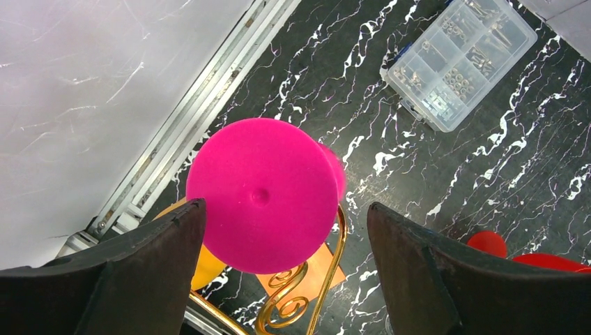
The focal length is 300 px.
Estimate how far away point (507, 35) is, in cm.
44.7
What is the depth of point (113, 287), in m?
0.071
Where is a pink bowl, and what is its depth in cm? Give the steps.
Pixel: (261, 176)
Edge pixels: (237, 122), (291, 267)
Apparent size = sqrt((291 - 237)**2 + (267 - 122)**2) = 155 px
Real size ~ 7.5 cm
Distance = focal length * real size / apparent size = 300 * 7.5 / 155 = 14.5 cm
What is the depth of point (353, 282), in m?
0.506
